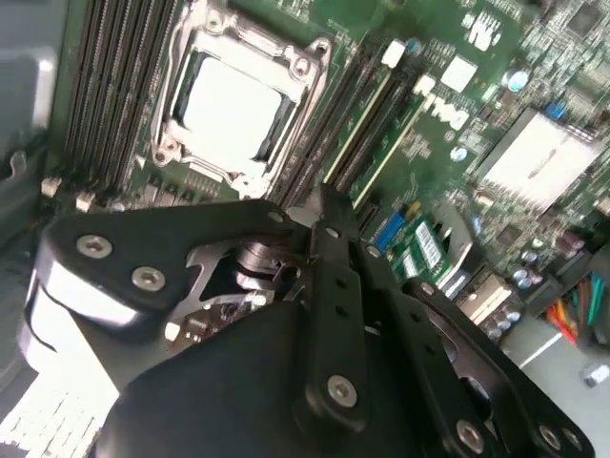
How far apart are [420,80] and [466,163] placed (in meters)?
0.063

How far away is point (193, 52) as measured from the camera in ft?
0.609

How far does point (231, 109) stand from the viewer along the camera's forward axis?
197 mm

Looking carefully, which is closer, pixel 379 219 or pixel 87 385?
pixel 87 385

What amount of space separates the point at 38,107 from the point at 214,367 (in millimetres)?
209

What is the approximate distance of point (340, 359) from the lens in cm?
7.2

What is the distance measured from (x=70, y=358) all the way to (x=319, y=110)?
16.3 cm

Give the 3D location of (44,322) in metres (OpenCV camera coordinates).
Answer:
(-0.052, 0.020, 0.075)

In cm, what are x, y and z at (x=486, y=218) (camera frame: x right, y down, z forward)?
(11.1, -0.5, 22.9)

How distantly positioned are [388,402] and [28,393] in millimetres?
212

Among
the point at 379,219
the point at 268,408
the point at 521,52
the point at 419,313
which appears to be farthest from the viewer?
the point at 379,219

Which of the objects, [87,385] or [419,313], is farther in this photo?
[419,313]

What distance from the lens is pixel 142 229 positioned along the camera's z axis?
86 mm

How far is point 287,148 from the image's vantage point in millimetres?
210

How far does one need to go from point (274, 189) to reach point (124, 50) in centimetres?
10.6

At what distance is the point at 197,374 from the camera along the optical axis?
0.212 feet

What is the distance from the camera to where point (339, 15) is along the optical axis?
0.586 feet

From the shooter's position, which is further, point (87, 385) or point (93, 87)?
point (93, 87)

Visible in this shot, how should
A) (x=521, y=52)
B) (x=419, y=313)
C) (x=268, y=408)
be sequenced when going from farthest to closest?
(x=521, y=52) > (x=419, y=313) > (x=268, y=408)

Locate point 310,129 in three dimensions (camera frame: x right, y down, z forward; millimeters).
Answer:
(4, -52, 205)

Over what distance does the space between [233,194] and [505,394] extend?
17.7 cm

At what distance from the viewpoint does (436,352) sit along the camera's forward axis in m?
0.086

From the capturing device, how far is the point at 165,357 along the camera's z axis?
0.075 m
